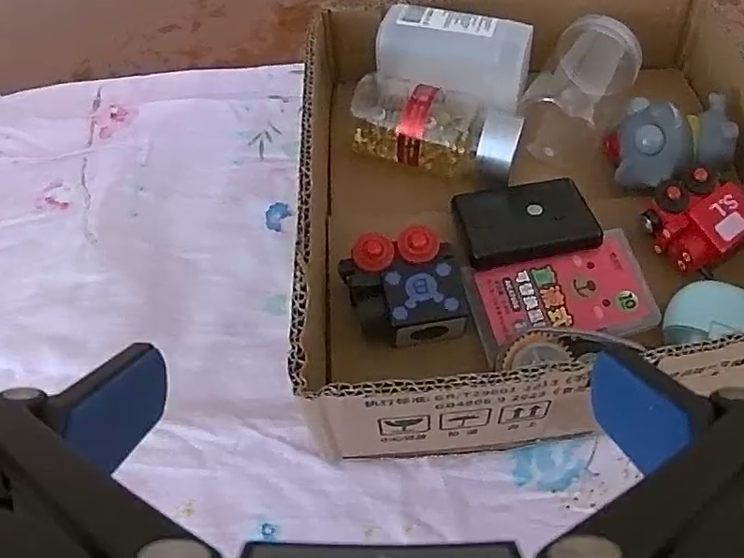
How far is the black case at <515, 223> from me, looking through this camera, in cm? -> Depth: 33.7 centimeters.
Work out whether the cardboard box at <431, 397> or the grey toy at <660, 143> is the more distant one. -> The grey toy lies farther out.
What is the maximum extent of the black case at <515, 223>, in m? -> Around 0.068 meters, longest side.
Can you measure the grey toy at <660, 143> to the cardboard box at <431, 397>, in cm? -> Best guess: 19.3 centimeters.
